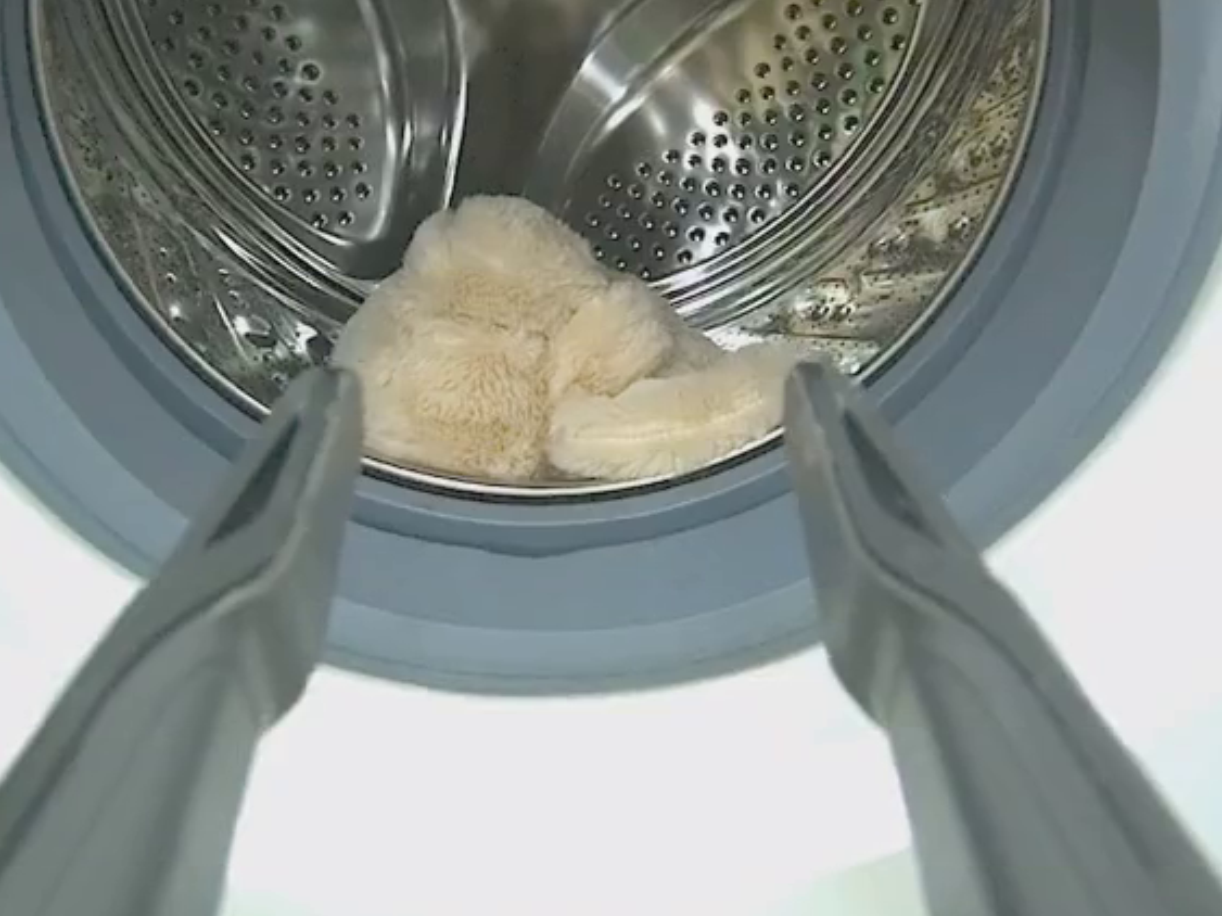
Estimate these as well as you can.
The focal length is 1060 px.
Check the length of the plush toy at (539, 376). Give it in m.
Answer: 0.148m.
Width across the plush toy at (539, 376), please. Give it in m.
Answer: 0.097m.
